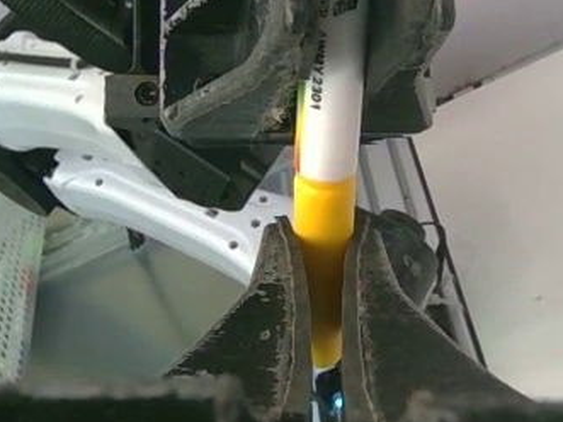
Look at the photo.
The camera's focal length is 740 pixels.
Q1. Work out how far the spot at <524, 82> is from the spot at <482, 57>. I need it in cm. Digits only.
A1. 9

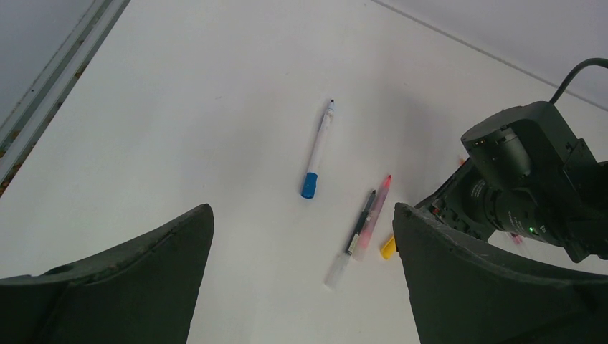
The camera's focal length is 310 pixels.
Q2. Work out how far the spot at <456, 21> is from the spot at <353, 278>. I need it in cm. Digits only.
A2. 58

